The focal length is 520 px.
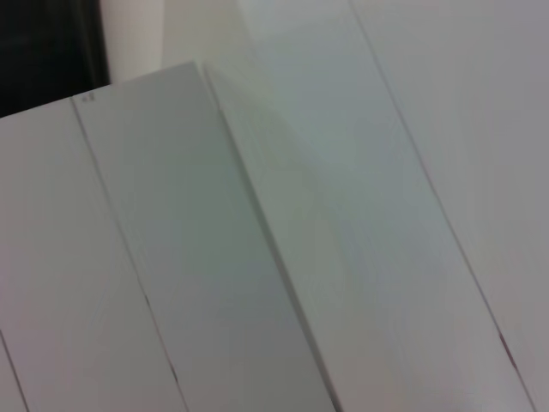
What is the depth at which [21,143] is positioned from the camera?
144.4cm

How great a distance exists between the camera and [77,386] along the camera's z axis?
1362 millimetres

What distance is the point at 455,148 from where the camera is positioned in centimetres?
59.5

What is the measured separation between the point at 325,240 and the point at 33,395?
89.0 cm

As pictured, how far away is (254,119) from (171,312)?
0.572 metres

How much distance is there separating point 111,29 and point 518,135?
2698 millimetres

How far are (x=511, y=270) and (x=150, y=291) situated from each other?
1.037m

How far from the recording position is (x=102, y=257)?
4.624ft

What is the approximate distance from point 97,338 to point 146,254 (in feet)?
0.821

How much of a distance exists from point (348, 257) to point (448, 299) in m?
0.278

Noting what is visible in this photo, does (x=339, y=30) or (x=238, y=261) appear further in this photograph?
(x=238, y=261)

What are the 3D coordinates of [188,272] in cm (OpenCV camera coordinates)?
(-25.1, 17.6, 141.9)

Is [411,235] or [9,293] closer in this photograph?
[411,235]

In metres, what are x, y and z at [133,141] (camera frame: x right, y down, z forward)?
(-0.412, -0.188, 1.463)

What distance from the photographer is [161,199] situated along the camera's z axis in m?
1.441

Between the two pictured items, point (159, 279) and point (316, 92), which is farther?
point (159, 279)

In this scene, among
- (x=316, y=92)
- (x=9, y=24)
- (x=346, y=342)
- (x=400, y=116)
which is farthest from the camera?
(x=9, y=24)

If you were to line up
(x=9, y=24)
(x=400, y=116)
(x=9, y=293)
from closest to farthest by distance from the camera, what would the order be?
(x=400, y=116), (x=9, y=293), (x=9, y=24)

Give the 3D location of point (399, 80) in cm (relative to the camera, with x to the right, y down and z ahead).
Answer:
(14.7, -15.9, 64.7)

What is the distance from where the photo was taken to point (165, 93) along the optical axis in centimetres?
149.2

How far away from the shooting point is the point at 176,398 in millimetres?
1375

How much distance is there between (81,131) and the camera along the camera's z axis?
145.6 cm

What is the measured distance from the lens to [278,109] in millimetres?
1043
